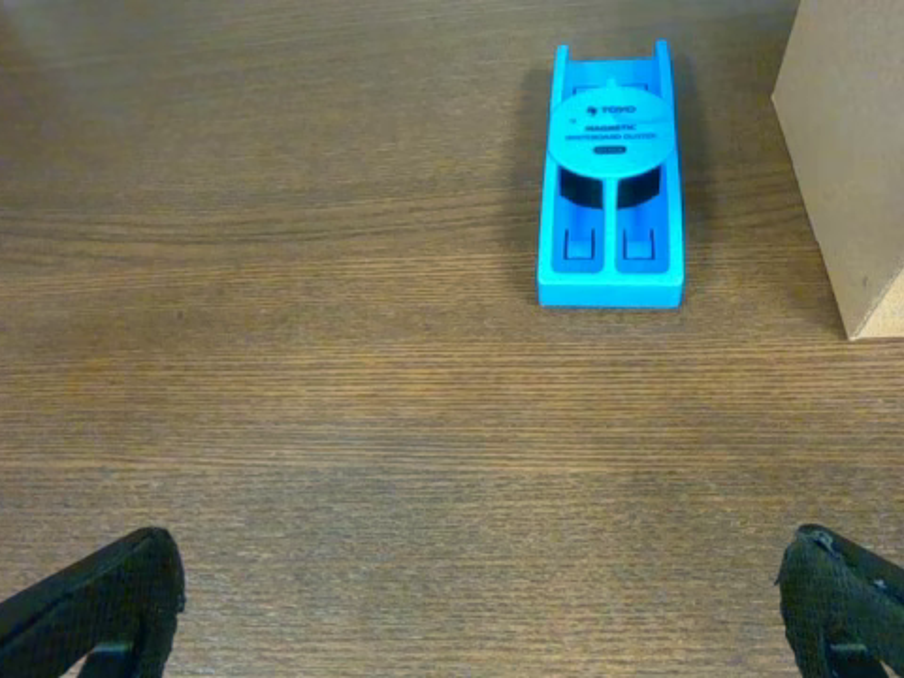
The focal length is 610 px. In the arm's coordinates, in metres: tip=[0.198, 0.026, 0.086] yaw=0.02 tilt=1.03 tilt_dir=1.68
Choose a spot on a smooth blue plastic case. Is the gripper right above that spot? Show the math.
Smooth blue plastic case: pixel (613, 238)
Where the gripper would land: (533, 636)
Error right in the image ≈ 0.036 m
Error up in the image ≈ 0.130 m
Image right, in the arm's axes = (cos(yaw), sin(yaw)) = (cos(0.02), sin(0.02)) = (1.000, 0.020)
Image up, in the arm's axes = (-sin(yaw), cos(yaw)) = (-0.020, 1.000)
Move = error right × image right + error up × image up = 0.036 × (1.000, 0.020) + 0.130 × (-0.020, 1.000) = (0.033, 0.131) m
Goal = tip + move = (0.198, 0.026) + (0.033, 0.131) = (0.231, 0.157) m
Distance to move = √(0.033² + 0.131²) = 0.135 m
Lined up (within 0.02 m)? 0.135 ≥ 0.02, so no
